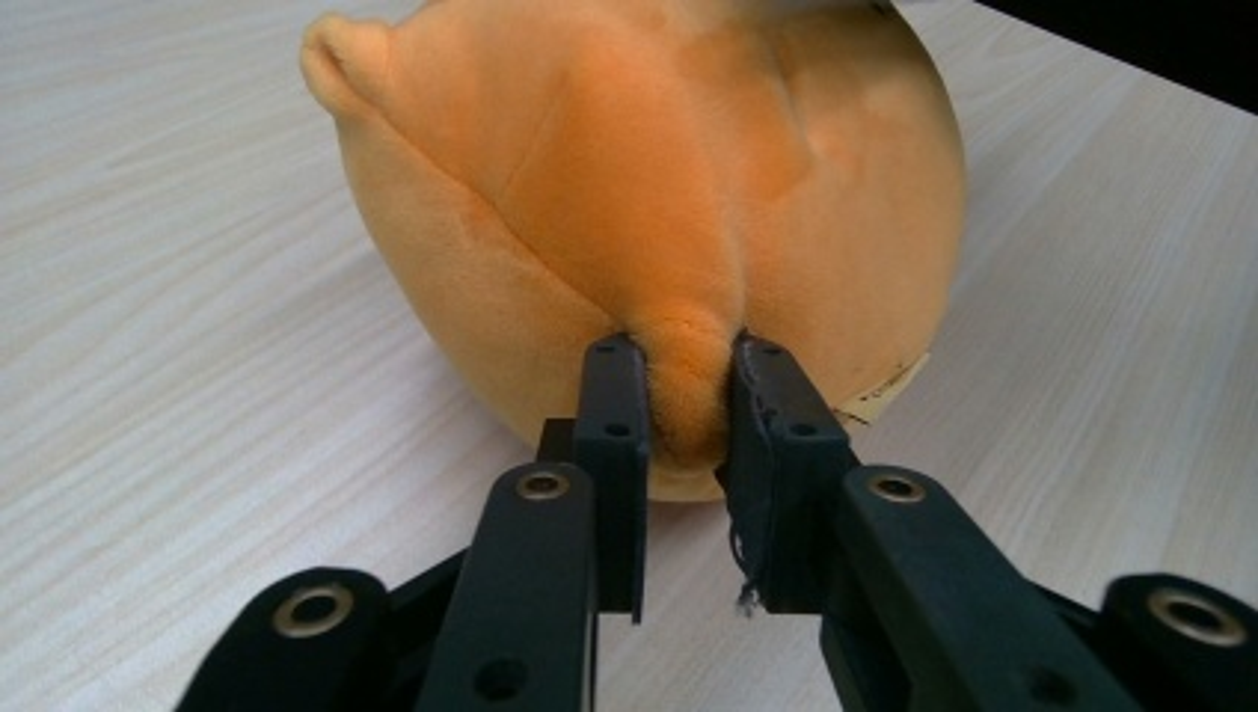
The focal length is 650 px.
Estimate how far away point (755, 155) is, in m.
0.110
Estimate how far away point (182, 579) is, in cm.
14.3
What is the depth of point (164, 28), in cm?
28.0
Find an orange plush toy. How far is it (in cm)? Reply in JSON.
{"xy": [657, 170], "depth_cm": 9.3}
